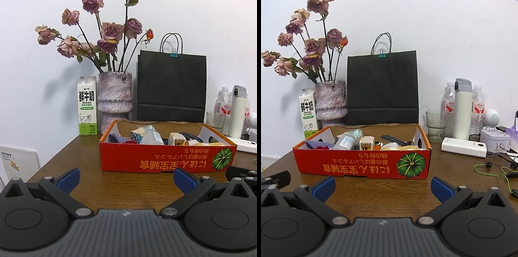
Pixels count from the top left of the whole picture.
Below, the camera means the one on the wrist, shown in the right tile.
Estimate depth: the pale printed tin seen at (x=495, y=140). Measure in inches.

Approx. 15.3 in.

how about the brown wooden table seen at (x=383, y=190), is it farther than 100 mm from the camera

Yes.

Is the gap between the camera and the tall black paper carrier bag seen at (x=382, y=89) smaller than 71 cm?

Yes.

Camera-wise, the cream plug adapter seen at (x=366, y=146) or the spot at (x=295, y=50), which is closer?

The cream plug adapter seen at (x=366, y=146).

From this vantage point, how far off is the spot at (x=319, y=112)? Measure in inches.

Approx. 20.8 in.

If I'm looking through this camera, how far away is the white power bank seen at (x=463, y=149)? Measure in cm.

Approx. 40.6 cm.

